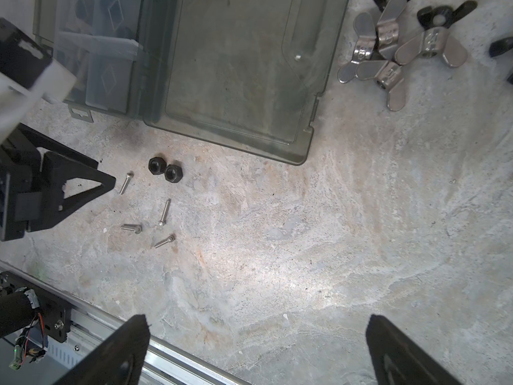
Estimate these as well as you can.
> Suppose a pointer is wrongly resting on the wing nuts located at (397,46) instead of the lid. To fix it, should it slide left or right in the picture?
Left
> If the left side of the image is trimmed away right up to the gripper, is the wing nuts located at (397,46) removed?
No
